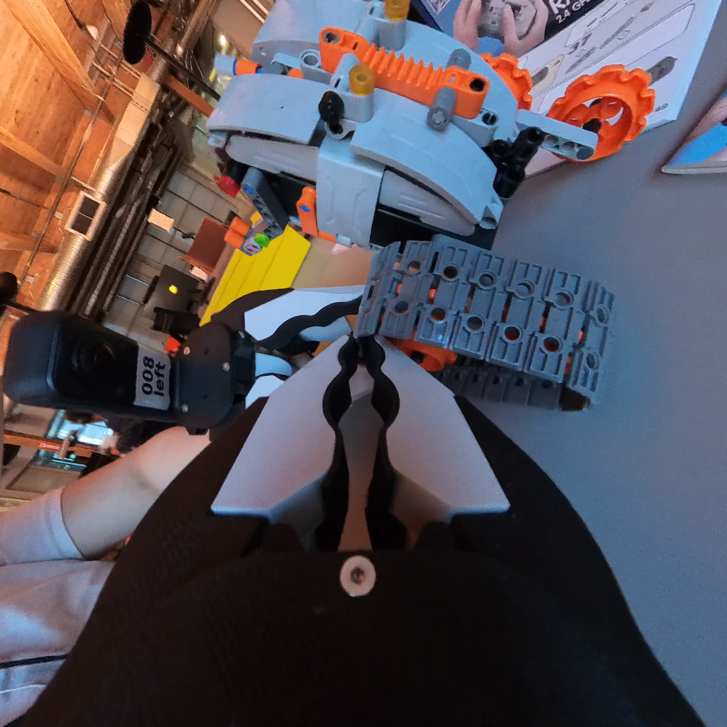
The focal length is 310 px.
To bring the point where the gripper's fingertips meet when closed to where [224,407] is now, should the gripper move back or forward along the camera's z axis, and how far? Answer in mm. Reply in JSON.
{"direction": "forward", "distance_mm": 35}

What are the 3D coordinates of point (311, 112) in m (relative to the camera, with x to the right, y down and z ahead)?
(-0.017, -0.080, 0.097)

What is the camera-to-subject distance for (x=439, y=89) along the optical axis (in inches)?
3.76

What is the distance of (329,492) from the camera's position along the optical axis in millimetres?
71

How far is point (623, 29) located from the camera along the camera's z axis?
0.173 m

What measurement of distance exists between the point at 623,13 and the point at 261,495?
1.015ft

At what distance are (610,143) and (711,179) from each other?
48 mm

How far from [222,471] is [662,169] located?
201 mm

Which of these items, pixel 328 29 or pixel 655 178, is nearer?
pixel 328 29

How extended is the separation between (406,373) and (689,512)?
9.0 cm

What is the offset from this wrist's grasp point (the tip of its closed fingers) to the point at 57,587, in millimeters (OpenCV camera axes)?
(-312, 242, 159)

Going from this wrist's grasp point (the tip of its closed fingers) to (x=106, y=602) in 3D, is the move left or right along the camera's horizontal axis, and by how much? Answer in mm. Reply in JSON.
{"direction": "left", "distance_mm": 41}

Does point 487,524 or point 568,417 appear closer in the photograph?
point 487,524

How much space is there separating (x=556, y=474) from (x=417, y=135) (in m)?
0.131

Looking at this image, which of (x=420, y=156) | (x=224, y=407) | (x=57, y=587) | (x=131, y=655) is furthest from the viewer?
(x=57, y=587)

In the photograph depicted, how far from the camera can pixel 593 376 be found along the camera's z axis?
0.101m

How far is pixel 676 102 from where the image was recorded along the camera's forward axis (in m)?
0.134

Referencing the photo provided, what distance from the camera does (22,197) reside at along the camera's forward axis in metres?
4.261

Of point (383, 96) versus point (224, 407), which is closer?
point (383, 96)

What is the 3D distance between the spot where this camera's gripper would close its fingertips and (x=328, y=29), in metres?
0.111

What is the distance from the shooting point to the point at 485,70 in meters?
0.107

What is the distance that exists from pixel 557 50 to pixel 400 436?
0.974 feet

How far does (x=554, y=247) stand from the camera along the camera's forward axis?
0.156 metres

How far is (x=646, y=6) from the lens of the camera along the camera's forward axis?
16.6cm

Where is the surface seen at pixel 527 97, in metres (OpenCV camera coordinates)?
(0.074, -0.121, 0.138)

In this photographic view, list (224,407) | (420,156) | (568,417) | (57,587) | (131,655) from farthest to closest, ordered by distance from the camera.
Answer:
(57,587), (224,407), (568,417), (420,156), (131,655)

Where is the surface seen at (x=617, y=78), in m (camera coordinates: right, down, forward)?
(0.105, -0.117, 0.125)
